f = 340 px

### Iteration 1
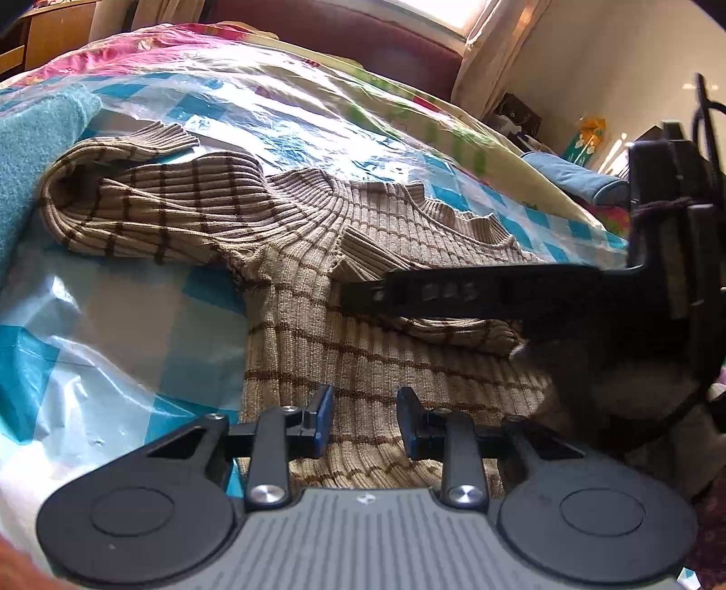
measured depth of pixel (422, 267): 26.7cm
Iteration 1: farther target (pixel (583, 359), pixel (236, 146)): Pixel (236, 146)

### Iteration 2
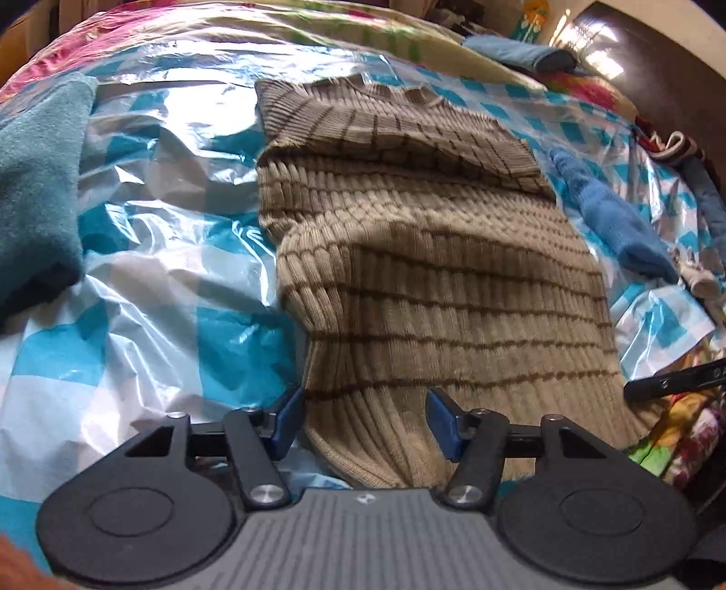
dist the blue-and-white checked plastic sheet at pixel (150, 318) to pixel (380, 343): 12.5cm
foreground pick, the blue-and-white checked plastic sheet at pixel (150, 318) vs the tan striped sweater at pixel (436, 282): The blue-and-white checked plastic sheet
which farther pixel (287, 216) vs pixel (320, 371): Pixel (287, 216)
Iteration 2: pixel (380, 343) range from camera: 18.6cm
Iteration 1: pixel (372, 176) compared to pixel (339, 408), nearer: Pixel (339, 408)
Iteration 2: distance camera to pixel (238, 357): 15.6cm
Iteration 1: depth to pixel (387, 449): 16.3cm
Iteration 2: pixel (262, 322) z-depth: 17.3cm
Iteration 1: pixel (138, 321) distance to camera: 14.1cm
